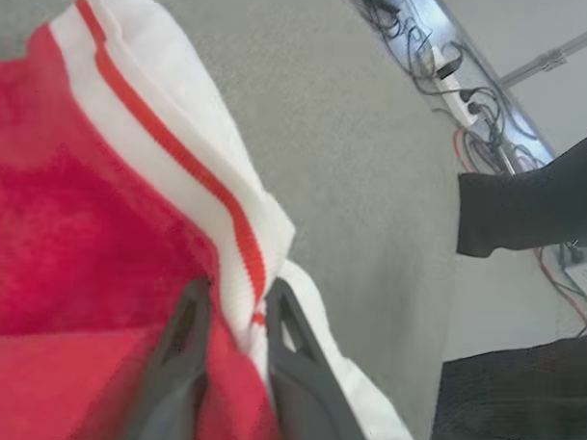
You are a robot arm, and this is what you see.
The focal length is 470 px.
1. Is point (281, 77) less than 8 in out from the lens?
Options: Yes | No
No
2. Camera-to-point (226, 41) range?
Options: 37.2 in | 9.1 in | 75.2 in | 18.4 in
9.1 in
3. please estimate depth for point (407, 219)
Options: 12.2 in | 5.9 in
12.2 in
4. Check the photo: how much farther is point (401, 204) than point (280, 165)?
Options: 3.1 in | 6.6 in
3.1 in
